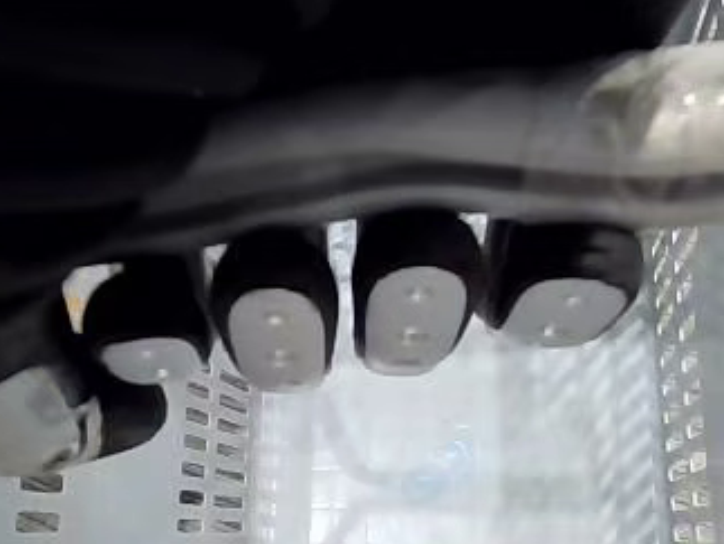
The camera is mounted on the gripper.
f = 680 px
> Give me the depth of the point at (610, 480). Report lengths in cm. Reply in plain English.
That's 33.7 cm.
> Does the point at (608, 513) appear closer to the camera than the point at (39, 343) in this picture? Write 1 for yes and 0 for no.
0
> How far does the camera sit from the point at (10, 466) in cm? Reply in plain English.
About 9.3 cm from the camera.
